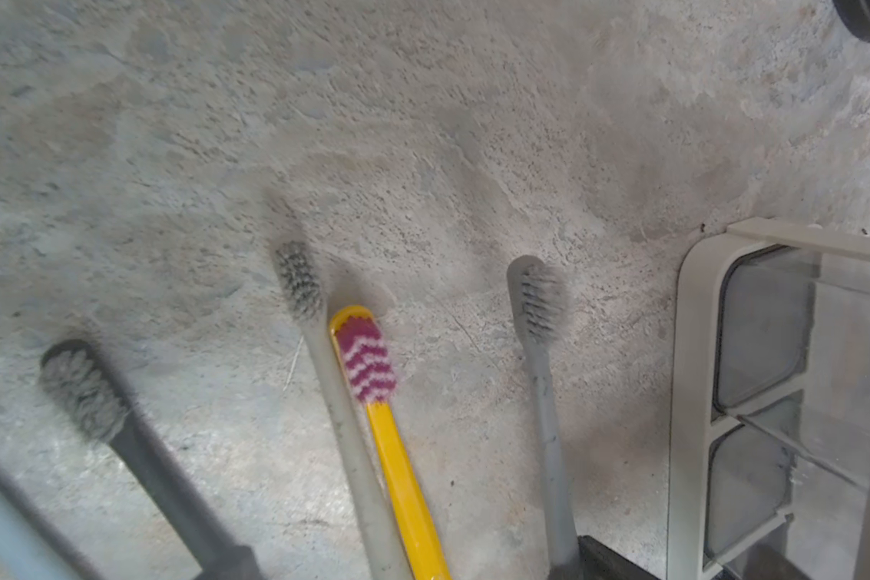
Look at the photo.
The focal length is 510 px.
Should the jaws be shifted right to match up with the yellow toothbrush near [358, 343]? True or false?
False.
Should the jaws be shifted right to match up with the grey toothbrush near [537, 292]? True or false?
True.
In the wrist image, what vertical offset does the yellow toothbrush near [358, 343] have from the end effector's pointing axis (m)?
Target offset 0.013 m up.
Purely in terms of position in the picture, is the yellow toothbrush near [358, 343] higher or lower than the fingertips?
The yellow toothbrush near [358, 343] is higher in the picture.
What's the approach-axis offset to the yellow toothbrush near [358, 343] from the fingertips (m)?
Something like 0.047 m.
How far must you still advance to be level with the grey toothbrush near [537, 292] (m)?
About 0.094 m, forward only.
